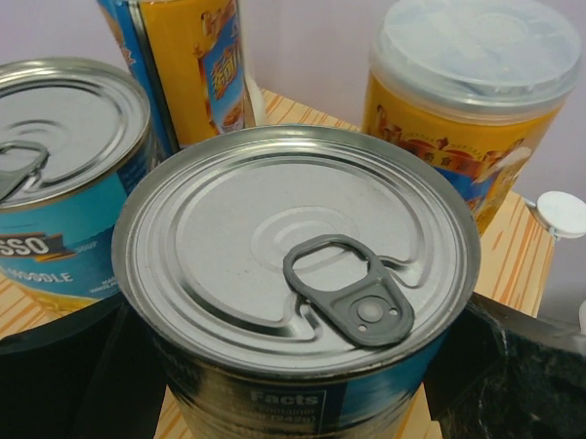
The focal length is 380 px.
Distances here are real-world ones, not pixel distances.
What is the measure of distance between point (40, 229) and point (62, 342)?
0.077m

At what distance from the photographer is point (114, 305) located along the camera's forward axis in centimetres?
9.7

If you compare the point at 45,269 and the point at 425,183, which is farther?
the point at 45,269

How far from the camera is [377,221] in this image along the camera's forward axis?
91mm

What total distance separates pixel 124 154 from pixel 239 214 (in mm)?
73

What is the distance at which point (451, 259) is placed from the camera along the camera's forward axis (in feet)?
0.275

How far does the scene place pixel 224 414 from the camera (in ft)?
0.261

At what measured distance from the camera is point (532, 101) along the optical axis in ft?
0.346

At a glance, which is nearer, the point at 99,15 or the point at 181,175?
the point at 181,175

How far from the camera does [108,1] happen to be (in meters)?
0.162

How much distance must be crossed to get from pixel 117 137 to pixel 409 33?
11.1cm

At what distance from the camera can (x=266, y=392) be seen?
0.068 m

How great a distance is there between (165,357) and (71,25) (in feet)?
1.319

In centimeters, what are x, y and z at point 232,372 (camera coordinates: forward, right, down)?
(6.6, -1.0, 2.6)

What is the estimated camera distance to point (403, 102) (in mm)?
119

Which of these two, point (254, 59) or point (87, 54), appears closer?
point (254, 59)

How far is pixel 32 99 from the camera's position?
0.156 meters

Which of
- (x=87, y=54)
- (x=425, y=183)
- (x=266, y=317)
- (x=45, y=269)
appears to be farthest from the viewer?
(x=87, y=54)

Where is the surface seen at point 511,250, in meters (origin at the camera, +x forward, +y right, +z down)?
(0.237, 0.137, 0.019)

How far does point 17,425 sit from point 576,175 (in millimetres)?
431

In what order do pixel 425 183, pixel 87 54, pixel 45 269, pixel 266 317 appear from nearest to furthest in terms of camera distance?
pixel 266 317, pixel 425 183, pixel 45 269, pixel 87 54

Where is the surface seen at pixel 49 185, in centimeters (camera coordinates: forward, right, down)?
(13.1, -8.3, -1.2)

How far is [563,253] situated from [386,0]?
351 millimetres
